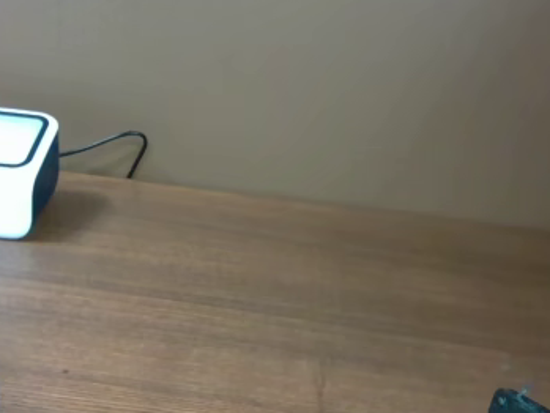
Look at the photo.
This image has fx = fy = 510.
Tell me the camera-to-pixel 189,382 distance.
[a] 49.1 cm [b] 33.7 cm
b
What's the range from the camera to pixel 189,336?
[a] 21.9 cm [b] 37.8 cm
b
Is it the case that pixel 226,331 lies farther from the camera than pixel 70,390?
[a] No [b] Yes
b
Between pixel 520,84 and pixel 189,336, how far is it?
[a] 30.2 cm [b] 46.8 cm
b
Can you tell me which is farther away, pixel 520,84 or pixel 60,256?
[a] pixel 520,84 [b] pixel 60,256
a
